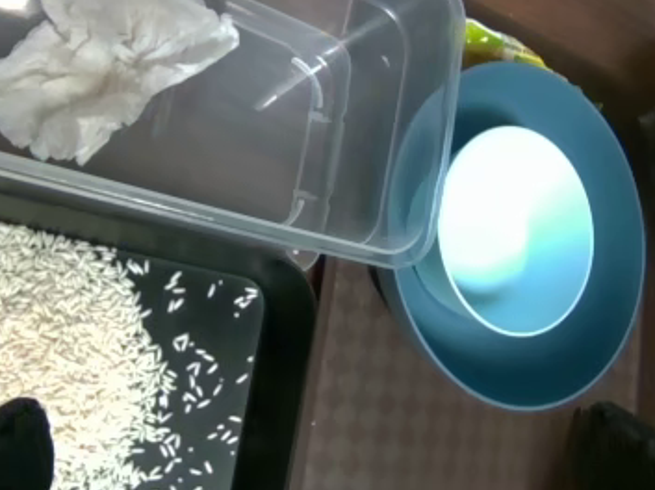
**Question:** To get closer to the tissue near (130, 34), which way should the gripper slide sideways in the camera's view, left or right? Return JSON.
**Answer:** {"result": "left"}

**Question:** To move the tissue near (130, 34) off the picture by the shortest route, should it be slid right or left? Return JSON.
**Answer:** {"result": "left"}

